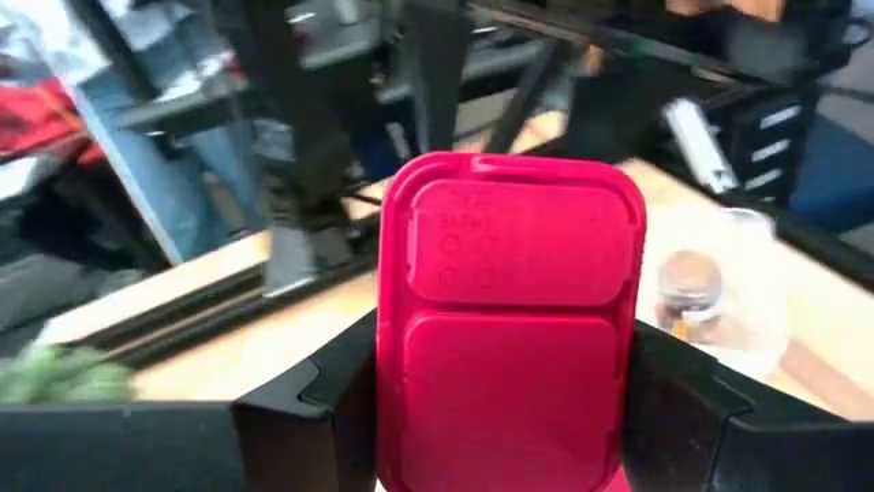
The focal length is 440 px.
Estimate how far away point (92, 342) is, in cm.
48.5
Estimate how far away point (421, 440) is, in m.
0.078
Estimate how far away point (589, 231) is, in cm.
7.4
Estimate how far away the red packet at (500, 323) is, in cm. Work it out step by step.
Actual size ≈ 4.6 cm
Opposite edges: (377, 320), (633, 328)
Size in pixels = √((633 - 377)² + (328 - 320)²) = 256 px
Depth = focal length × actual size / size in pixels = 440 × 4.6 / 256 = 7.9 cm
